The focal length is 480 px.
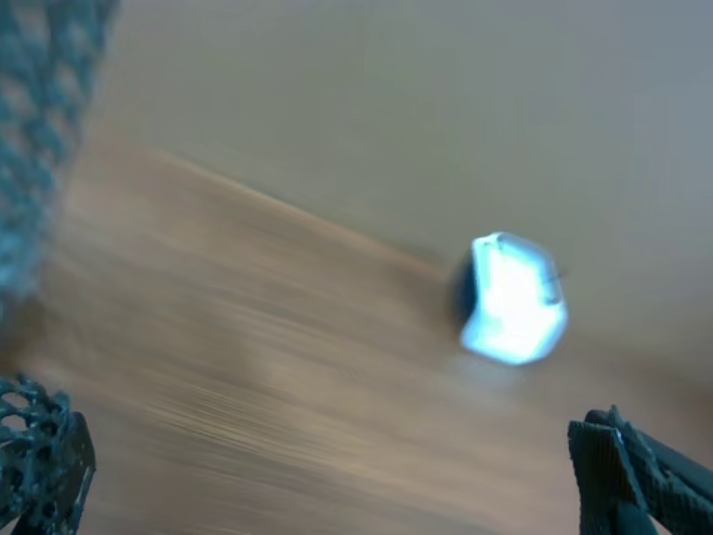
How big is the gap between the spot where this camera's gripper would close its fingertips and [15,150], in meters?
0.187

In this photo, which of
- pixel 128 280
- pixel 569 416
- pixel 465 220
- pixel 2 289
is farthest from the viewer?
pixel 465 220

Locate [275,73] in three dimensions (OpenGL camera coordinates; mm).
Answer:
(-92, 219, -540)

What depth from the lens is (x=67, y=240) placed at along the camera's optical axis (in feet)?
1.209

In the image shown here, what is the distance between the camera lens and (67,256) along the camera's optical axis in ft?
1.163

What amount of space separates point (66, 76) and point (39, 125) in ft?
0.079

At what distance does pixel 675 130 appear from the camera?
58.5 cm

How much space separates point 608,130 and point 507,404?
1.161ft

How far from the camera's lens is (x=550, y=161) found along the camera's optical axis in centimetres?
60.1

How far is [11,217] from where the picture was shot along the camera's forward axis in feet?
0.718

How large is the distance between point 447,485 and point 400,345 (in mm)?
147

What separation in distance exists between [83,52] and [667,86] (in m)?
0.603

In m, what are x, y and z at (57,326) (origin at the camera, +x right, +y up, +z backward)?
(-0.191, -0.037, -0.298)

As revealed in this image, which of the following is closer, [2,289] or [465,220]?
[2,289]

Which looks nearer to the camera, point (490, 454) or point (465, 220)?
point (490, 454)

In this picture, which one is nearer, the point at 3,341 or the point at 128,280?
the point at 3,341

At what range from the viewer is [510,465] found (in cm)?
39.2

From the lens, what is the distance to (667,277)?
27.19 inches

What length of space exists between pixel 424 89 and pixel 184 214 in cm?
30.1

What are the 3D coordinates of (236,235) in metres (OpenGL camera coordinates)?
(-0.124, 0.033, -0.493)

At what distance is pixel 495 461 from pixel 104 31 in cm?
38.8

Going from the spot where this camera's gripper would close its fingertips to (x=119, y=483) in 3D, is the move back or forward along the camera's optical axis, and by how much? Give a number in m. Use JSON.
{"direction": "forward", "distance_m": 0.144}

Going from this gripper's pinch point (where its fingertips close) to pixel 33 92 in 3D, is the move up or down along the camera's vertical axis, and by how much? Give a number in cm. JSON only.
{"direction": "up", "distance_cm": 10.3}

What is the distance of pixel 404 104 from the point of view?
562 mm

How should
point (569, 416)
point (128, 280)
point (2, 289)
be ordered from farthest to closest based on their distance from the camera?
1. point (569, 416)
2. point (128, 280)
3. point (2, 289)

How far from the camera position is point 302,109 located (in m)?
0.561

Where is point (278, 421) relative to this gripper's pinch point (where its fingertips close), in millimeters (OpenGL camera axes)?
(-48, -69, -225)
